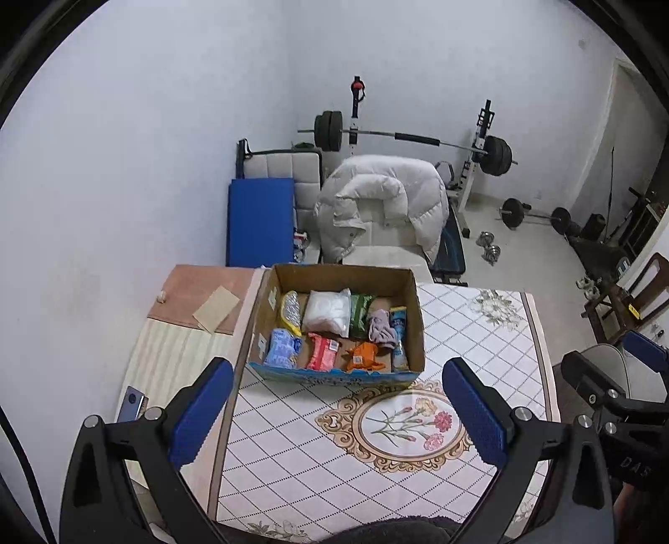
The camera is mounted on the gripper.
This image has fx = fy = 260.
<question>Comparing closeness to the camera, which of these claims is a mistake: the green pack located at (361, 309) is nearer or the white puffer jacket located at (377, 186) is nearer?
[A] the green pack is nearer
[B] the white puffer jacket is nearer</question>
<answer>[B]</answer>
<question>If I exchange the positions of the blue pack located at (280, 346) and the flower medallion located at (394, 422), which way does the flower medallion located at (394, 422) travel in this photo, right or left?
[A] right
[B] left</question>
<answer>[B]</answer>
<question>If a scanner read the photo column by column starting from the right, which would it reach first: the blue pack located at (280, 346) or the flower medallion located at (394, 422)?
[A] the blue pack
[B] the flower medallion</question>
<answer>[B]</answer>
